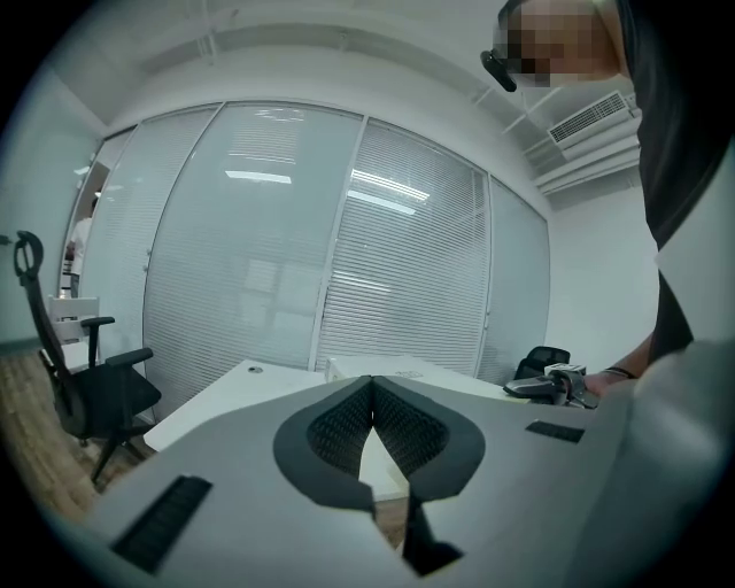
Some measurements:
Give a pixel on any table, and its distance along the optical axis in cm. (218, 396), 39.6 centimetres
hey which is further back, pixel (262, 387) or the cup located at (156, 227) cup not found
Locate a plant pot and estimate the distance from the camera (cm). not in frame
